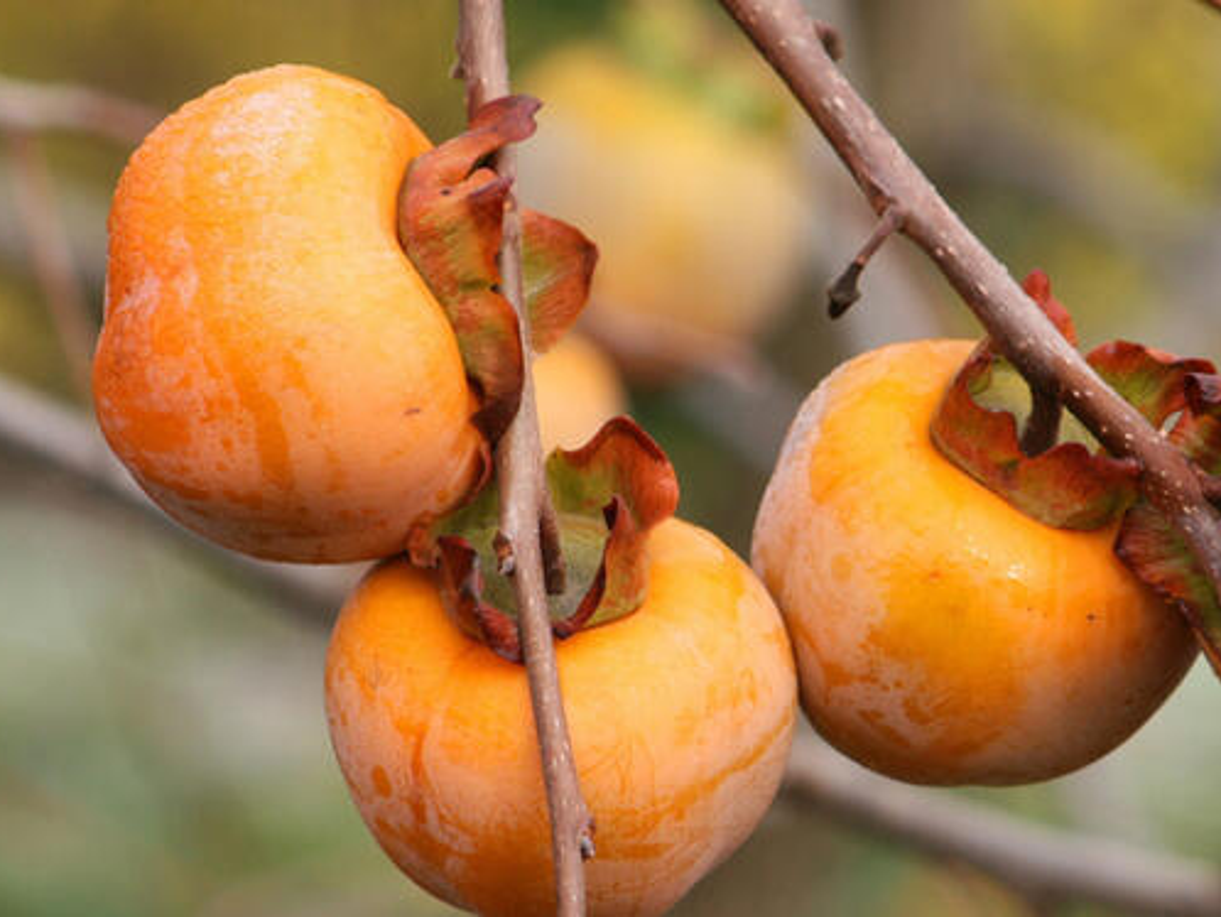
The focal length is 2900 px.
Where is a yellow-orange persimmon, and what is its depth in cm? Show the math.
Location: (280, 327)
Edges: (236, 77), (319, 557)
Span in the image = sqrt((319 - 236)^2 + (557 - 77)^2) = 487 px
Actual span ≈ 6.9 cm
Depth = focal length * actual span / span in the image = 2900 * 6.9 / 487 = 41.1 cm
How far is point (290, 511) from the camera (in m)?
0.41
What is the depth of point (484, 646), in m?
0.43
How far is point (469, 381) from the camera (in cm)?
42.3
